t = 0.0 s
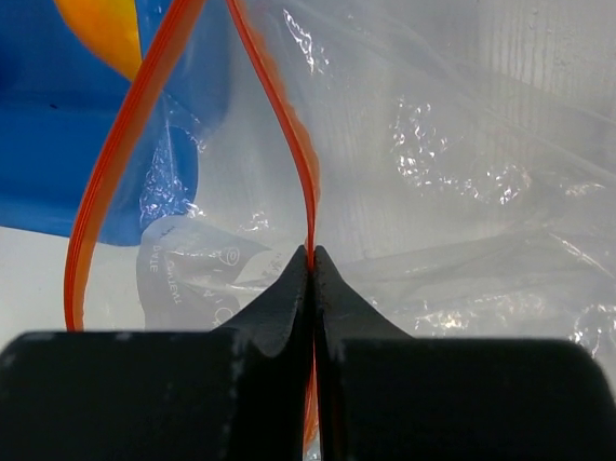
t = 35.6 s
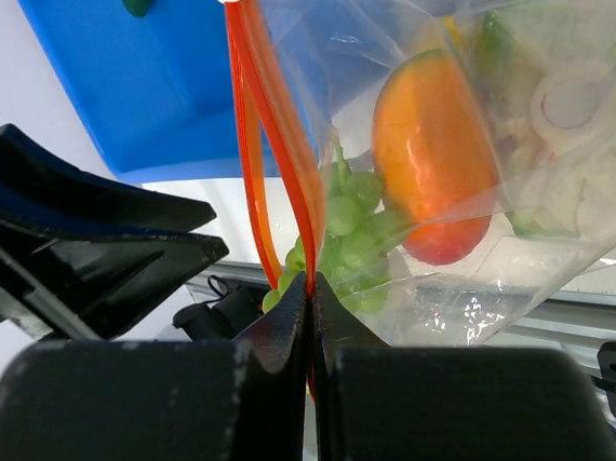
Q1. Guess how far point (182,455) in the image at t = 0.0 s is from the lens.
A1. 0.028 m

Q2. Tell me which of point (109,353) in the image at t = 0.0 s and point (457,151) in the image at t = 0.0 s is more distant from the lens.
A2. point (457,151) in the image at t = 0.0 s

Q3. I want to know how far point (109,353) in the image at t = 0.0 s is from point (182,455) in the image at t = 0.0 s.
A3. 0.010 m

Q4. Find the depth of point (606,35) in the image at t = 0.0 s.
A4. 0.240 m

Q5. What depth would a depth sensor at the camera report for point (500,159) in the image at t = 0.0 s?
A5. 0.272 m

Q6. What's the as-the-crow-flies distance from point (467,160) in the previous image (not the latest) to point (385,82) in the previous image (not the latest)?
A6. 0.075 m

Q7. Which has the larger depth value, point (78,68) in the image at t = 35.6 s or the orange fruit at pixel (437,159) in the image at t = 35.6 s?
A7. point (78,68) in the image at t = 35.6 s

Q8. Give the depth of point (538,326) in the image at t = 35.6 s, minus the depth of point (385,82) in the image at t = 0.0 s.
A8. 0.074 m

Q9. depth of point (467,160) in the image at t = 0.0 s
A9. 0.277 m

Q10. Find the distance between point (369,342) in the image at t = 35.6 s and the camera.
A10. 0.083 m

